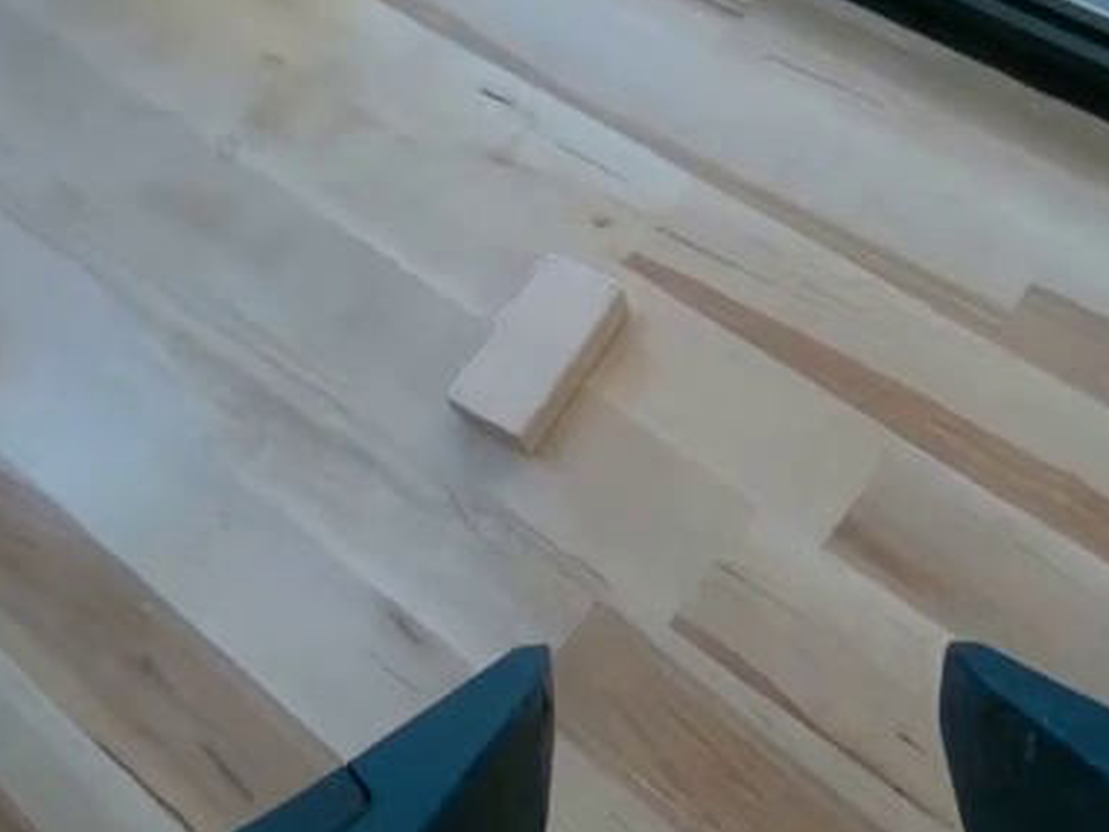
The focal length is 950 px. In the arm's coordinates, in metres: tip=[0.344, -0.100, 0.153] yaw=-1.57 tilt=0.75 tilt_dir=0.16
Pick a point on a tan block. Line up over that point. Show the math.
Tan block: pixel (541, 348)
Going straight down, the gripper lands at: (791, 806)
Offset right in the picture: about -0.073 m
Offset up in the picture: about 0.138 m
Picture right, in the arm's axes = (cos(yaw), sin(yaw)) = (cos(-1.57), sin(-1.57)) = (0.001, -1.000)
Picture up, in the arm's axes = (-sin(yaw), cos(yaw)) = (1.000, 0.001)
Move = offset right * picture right + offset up * picture up = -0.073 * (0.001, -1.000) + 0.138 * (1.000, 0.001) = (0.138, 0.073) m
Target = tip + move = (0.344, -0.100) + (0.138, 0.073) = (0.482, -0.027) m
Length of the move = sqrt(0.138^2 + 0.073^2) = 0.156 m
Lined up before moving (within 0.02 m)? 0.156 >= 0.02, so no
